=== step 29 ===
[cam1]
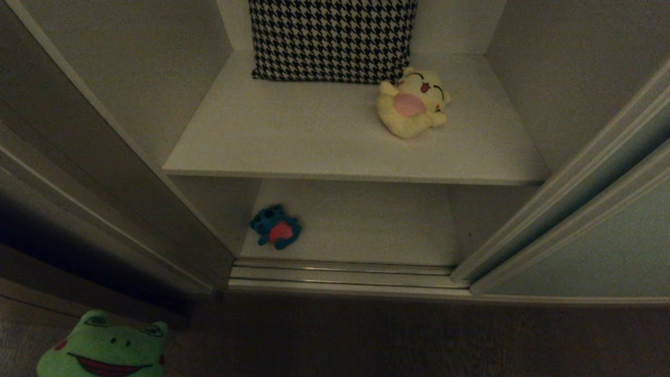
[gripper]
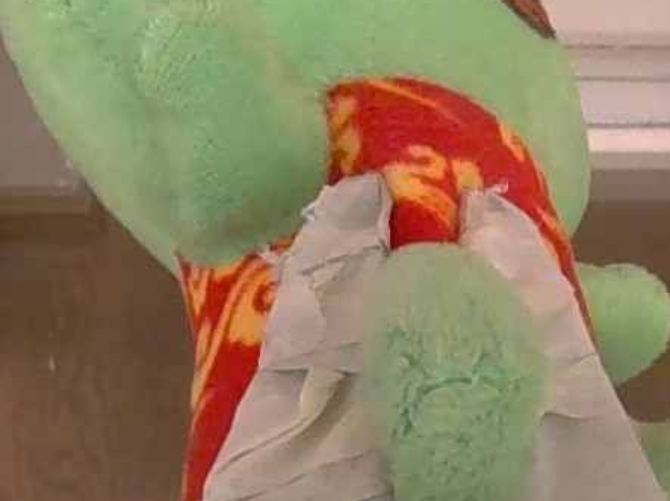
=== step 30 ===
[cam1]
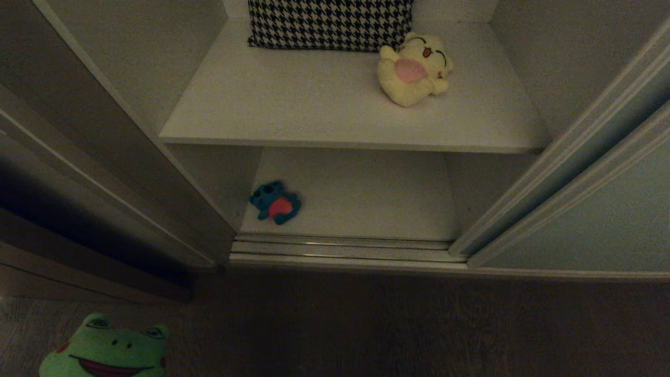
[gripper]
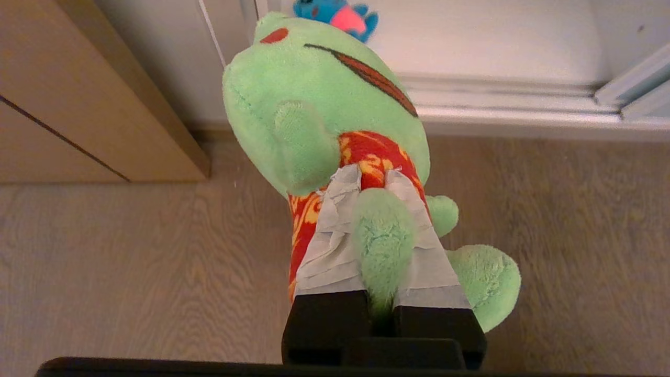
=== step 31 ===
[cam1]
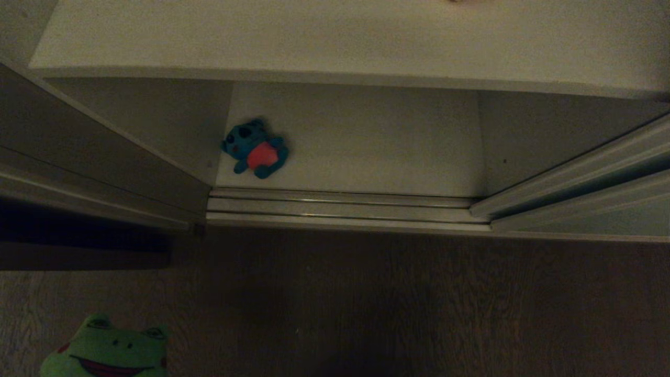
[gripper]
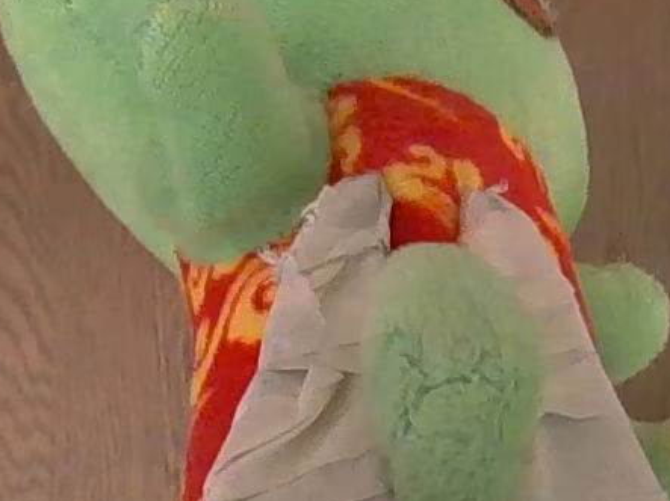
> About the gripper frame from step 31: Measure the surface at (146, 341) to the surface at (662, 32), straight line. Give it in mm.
372mm
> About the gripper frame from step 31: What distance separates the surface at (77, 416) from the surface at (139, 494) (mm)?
60mm
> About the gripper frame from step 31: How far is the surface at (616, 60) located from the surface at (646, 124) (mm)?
44mm
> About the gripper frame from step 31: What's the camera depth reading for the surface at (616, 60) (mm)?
615mm
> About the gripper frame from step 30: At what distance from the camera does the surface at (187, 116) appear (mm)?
648mm
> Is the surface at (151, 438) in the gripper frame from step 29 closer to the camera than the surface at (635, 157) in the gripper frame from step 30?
yes
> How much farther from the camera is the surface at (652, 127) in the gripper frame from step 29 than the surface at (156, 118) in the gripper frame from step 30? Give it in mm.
279mm
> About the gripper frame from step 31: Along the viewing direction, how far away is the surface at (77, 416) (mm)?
576mm
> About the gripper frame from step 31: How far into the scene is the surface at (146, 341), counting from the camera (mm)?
580mm
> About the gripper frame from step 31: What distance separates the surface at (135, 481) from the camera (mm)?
580mm
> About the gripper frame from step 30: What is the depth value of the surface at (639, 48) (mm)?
694mm
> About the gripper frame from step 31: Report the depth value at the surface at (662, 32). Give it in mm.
619mm
